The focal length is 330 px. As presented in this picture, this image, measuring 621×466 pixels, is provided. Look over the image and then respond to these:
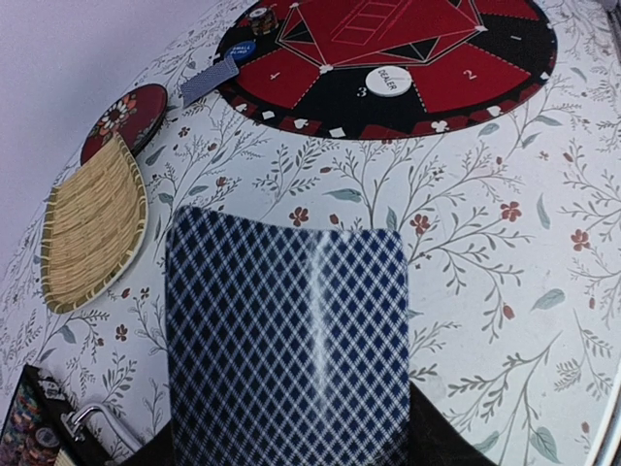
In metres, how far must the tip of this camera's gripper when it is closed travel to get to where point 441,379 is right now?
0.132

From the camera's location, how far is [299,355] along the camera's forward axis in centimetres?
7.0

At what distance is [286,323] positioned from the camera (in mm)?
71

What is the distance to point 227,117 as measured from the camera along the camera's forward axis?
13.77 inches

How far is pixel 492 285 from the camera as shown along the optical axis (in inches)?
7.91

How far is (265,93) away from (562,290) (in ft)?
1.126

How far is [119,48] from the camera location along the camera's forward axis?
43.4cm

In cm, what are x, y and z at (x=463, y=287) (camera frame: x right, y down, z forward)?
(10.6, 4.0, 20.7)

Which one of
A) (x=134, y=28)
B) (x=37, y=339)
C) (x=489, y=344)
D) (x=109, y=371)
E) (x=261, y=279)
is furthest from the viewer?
(x=134, y=28)

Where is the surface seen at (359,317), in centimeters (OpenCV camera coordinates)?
(1.2, 2.1, 7.6)

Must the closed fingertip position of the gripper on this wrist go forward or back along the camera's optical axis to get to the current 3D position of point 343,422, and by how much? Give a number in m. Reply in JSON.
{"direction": "back", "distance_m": 0.026}

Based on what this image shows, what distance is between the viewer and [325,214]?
261 mm

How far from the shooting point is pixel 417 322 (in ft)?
0.674

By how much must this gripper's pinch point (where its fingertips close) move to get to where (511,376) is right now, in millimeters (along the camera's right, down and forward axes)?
(131, 43, 77)

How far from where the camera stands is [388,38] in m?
0.344

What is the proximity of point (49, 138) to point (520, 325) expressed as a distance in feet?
2.028

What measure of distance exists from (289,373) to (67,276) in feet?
1.126

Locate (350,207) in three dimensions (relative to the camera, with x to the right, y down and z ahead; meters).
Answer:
(0.034, -0.017, 0.258)

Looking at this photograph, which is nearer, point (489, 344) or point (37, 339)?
point (489, 344)

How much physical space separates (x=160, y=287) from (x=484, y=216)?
276 mm

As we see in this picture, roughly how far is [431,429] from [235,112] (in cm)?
35.5

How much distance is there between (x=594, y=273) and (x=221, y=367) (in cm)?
25.6

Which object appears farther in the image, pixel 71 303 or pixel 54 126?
pixel 54 126

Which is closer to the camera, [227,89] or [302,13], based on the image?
[227,89]

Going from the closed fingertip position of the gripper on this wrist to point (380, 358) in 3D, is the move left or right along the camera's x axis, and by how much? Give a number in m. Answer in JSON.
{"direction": "right", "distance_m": 0.017}

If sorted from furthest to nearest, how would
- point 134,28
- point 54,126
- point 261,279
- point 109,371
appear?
point 134,28 > point 54,126 > point 109,371 > point 261,279

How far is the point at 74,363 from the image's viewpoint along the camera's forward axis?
0.263 m
